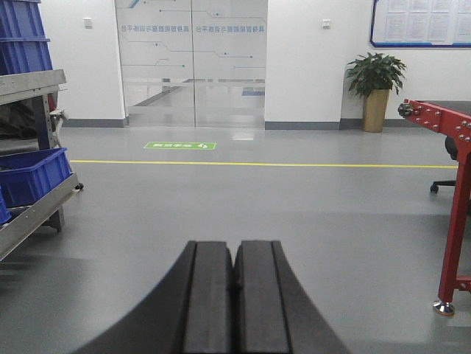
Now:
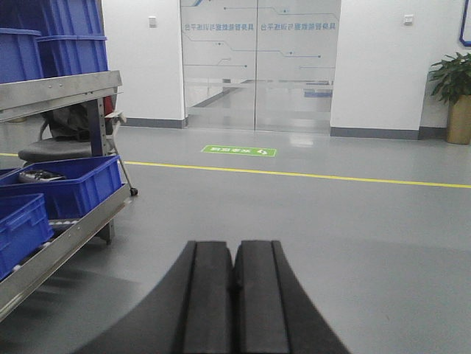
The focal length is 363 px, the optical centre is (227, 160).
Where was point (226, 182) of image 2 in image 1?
[169, 173]
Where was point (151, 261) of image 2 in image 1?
[102, 243]
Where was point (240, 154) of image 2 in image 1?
[182, 148]
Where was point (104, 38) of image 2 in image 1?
[47, 40]
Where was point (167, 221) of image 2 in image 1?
[115, 210]
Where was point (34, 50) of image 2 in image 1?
out of view
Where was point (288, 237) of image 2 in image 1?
[226, 215]
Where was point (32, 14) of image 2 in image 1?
out of view
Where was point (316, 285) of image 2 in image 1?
hidden
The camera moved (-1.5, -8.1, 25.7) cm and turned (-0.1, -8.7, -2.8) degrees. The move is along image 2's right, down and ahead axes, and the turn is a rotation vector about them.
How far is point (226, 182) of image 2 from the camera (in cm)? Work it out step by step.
Same point in image 1: (169, 173)
Lens distortion: small
Corrected for the turn = (169, 173) rotated by (0.1, 8.7, 2.8) degrees = (224, 171)
Disparity in y = 171 − 182 = -11 px
Pixels from centre = 171 − 160 = 11 px
Depth = (focal length × move down − pixels from centre × move ahead) / disparity = (363 × (-8.1) − 11 × 25.7) / (-11) = (-2940.3 − 282.7) / (-11) = -3223 / (-11) = 293.0 cm
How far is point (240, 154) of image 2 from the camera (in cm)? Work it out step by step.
Same point in image 1: (182, 148)
Lens distortion: small
Corrected for the turn = (182, 148) rotated by (0.1, 8.7, 2.8) degrees = (238, 147)
Disparity in y = 147 − 154 = -7 px, too small to triangulate
Depth by eye ≈ 381.1 cm
